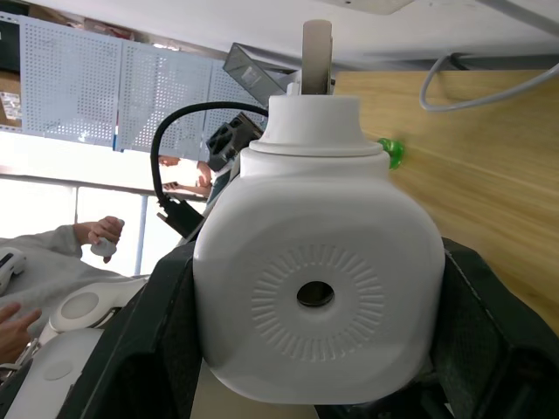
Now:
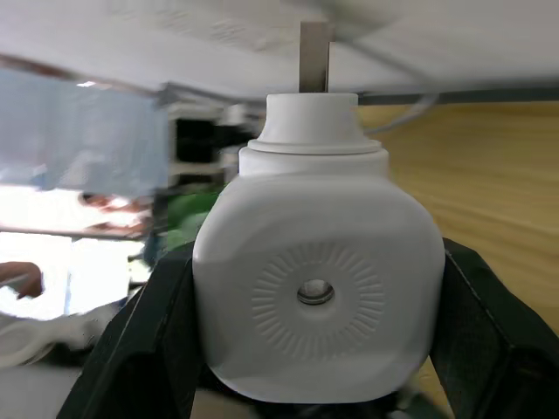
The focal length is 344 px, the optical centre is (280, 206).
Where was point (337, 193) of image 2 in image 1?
moved
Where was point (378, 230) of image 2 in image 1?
moved
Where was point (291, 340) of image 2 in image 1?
moved
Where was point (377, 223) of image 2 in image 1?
moved
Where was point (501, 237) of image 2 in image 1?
out of view
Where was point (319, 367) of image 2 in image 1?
moved
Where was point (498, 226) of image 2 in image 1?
out of view
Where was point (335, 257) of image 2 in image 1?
moved
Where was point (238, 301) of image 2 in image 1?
moved
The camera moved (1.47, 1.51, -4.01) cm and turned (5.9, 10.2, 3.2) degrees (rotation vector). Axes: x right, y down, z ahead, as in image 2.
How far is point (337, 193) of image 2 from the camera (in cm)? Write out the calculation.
In image 1: it moved, so can't triangulate
Estimated depth ≈ 7.2 cm
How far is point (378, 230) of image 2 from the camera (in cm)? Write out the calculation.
In image 1: it moved, so can't triangulate
Estimated depth ≈ 7.1 cm
